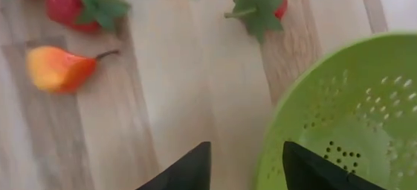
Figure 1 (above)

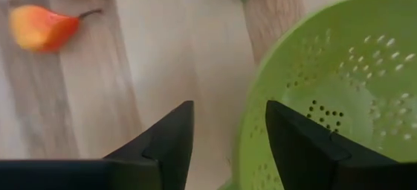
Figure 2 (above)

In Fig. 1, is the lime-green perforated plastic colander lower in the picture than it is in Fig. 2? yes
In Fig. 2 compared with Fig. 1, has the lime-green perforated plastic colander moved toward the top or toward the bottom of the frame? toward the top
